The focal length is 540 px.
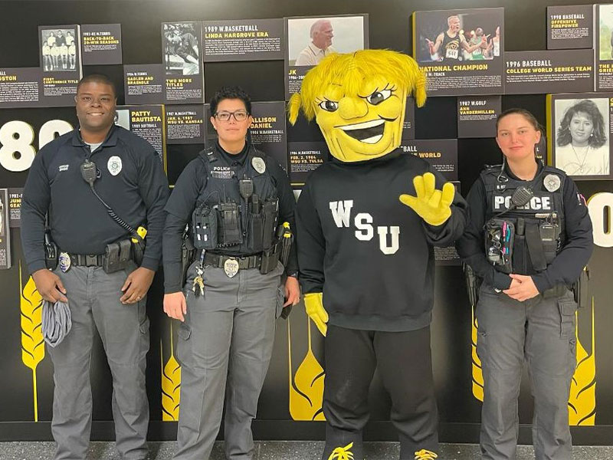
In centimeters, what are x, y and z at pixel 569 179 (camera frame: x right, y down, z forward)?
(113, -22, 231)

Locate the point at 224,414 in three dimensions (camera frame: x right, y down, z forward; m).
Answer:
(-0.43, 0.98, 2.86)

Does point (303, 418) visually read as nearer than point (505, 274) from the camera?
No

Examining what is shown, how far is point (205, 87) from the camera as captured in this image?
2.77m

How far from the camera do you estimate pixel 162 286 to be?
112 inches

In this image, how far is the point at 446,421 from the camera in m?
2.82

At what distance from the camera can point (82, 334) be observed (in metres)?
2.46

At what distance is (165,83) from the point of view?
276 cm

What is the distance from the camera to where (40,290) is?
2.42 metres

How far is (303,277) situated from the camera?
7.82 feet

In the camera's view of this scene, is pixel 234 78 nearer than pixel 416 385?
No

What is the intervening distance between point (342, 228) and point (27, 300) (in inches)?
71.1

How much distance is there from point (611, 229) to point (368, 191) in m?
1.38

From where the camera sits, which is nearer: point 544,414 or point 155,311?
point 544,414

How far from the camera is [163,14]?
2.75 metres

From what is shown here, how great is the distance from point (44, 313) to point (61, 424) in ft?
1.74

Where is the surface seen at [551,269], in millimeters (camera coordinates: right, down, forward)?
(1007, 162, 2211)

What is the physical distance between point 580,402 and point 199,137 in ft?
7.84

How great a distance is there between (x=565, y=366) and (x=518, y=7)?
67.9 inches

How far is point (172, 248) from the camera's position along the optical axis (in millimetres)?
2342

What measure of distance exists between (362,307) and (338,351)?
231mm
